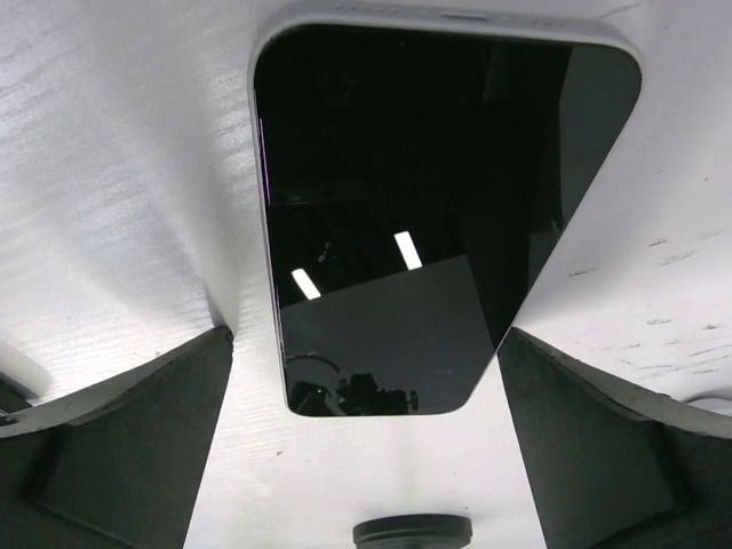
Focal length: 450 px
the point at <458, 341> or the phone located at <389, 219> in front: the phone located at <389, 219>
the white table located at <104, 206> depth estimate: 10.3 cm
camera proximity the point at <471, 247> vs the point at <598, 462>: the point at <598, 462>
